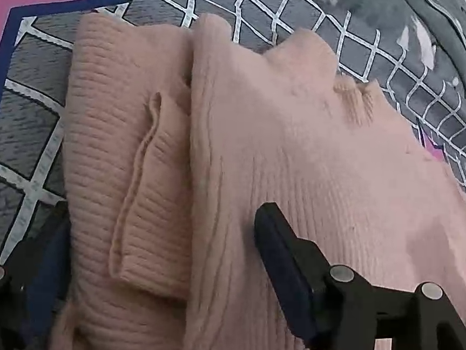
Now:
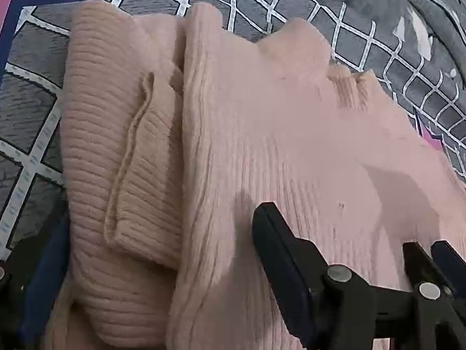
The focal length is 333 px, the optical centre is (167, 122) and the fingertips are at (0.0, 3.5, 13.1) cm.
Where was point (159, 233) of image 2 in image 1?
[166, 265]
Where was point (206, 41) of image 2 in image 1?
[213, 54]
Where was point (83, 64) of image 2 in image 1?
[87, 81]
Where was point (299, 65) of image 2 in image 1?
[306, 76]
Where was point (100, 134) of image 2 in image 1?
[104, 160]
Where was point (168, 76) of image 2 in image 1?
[175, 92]
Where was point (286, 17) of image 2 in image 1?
[292, 26]
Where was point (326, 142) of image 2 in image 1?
[335, 160]
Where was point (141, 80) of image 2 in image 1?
[147, 100]
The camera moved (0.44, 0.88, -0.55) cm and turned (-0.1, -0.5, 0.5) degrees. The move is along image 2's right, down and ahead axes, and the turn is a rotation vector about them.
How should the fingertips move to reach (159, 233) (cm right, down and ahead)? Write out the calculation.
Same point in image 1: (166, 265)
Lens distortion: too large to triangulate
Estimated depth ≈ 10.2 cm
Right of the camera = (x − centre x) × depth / focal length = (159 − 167) × 10.2 / 333 = -0.2 cm
Down from the camera = (y − centre y) × depth / focal length = (233 − 122) × 10.2 / 333 = 3.4 cm
Offset = (right, down, depth) − fingertips = (-0.2, 3.4, 10.2) − (0.0, 3.5, 13.1) = (-0.2, -0.1, -2.9) cm
Between the fingers? maybe
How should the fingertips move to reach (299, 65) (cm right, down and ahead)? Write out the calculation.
Same point in image 1: (306, 76)
Lens distortion: too large to triangulate
Estimated depth ≈ 22.5 cm
Right of the camera ≈ 9.6 cm
Down from the camera ≈ -4.2 cm
Offset = (right, down, depth) − fingertips = (9.6, -4.2, 22.5) − (0.0, 3.5, 13.1) = (9.6, -7.7, 9.4) cm
Between the fingers? no
